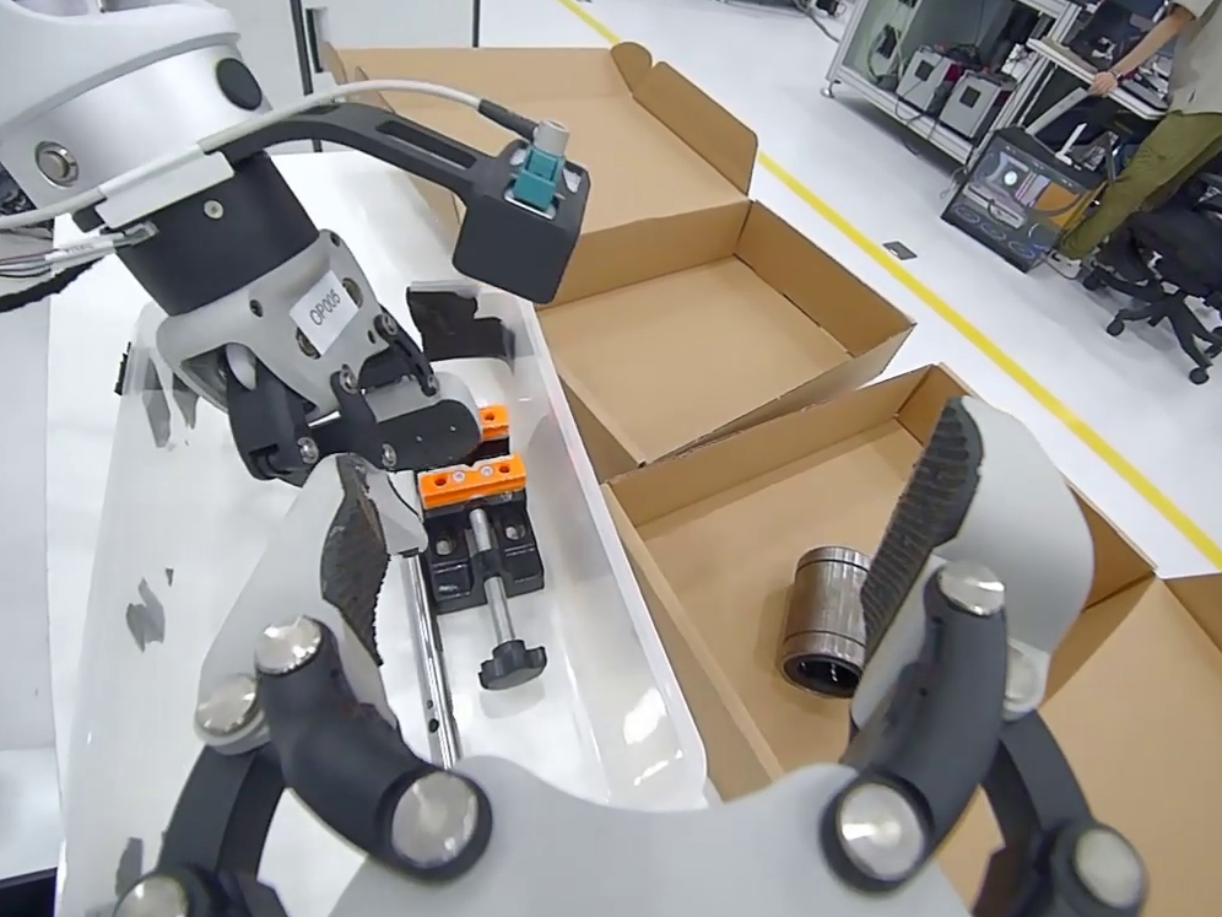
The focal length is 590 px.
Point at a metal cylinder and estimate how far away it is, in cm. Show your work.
Location: (821, 621)
Endpoints: (814, 693), (842, 546)
Span in the image = √((842 − 814)² + (693 − 546)²) = 150 px
Physical span ≈ 8.5 cm
Distance from the camera = focal length × physical span ÷ span in the image = 590 × 8.5 ÷ 150 = 33.4 cm
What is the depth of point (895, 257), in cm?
236.5
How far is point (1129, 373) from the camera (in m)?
2.243
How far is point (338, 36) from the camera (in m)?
1.108
